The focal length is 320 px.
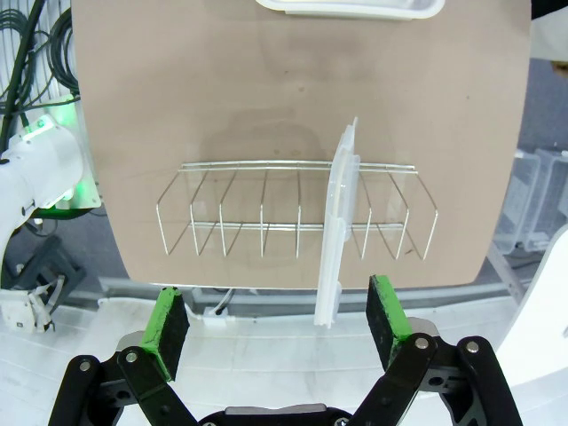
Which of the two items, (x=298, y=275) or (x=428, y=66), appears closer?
(x=428, y=66)

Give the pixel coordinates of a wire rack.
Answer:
(293,218)

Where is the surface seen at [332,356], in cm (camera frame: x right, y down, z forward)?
(22.2, 68.6, 149.7)

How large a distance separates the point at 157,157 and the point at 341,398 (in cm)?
134.6

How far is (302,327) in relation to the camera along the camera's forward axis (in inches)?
65.22

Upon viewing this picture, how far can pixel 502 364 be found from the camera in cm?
63.8

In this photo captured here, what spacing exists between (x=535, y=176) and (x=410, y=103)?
4.437 ft

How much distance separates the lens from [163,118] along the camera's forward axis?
374 millimetres

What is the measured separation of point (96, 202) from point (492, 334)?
6.177ft

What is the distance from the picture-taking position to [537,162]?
119.0 cm

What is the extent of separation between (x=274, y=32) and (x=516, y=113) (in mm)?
328

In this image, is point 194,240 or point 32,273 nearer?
point 194,240

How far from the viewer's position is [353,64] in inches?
13.20

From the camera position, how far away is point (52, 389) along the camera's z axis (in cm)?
129.1

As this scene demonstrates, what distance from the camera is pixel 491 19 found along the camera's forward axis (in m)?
0.287

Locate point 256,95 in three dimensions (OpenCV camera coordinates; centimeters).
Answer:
(-3.7, -14.4, 35.9)

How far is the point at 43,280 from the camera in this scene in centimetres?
171.5

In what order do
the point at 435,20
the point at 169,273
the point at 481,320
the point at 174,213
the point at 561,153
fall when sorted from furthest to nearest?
the point at 481,320
the point at 561,153
the point at 169,273
the point at 174,213
the point at 435,20
